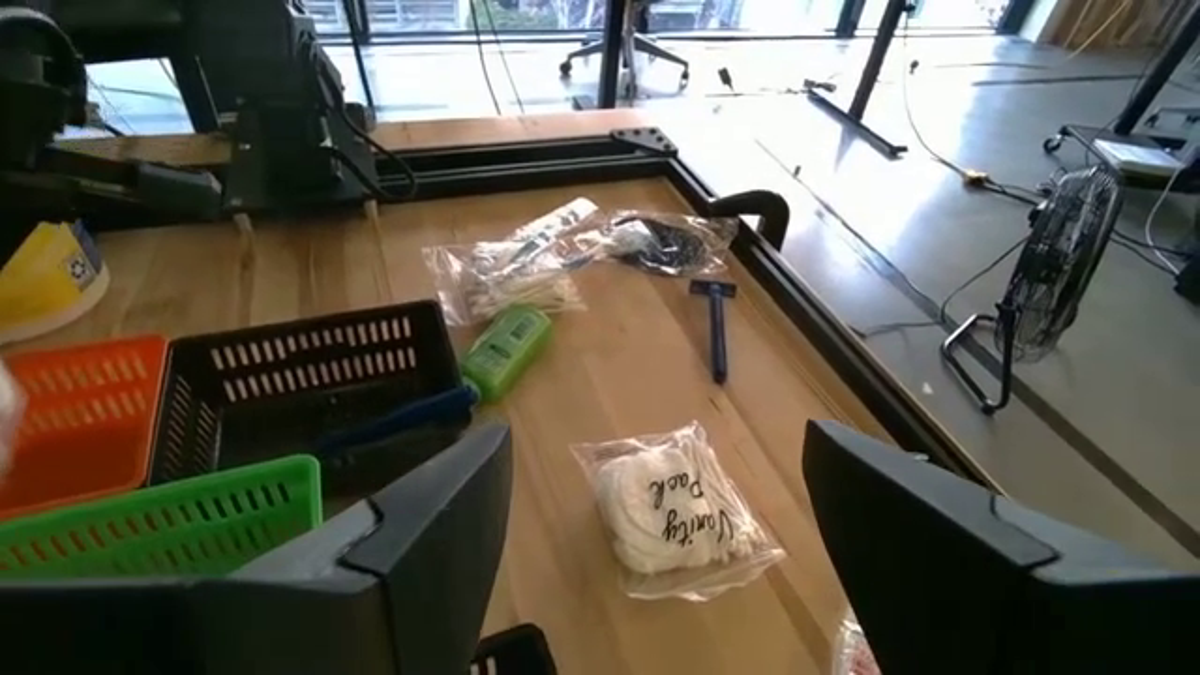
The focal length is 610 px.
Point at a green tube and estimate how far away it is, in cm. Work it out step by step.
Location: (501, 351)
Endpoints: (482, 332), (525, 368)
Span in the image = √((525 − 482)² + (368 − 332)²) = 56 px
True span ≈ 3.9 cm
Depth = focal length × true span / span in the image = 610 × 3.9 / 56 = 42.5 cm
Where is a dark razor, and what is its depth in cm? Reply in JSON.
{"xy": [717, 323], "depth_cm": 47.2}
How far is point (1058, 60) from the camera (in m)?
4.34
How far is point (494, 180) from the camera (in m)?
0.60
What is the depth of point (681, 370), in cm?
44.5
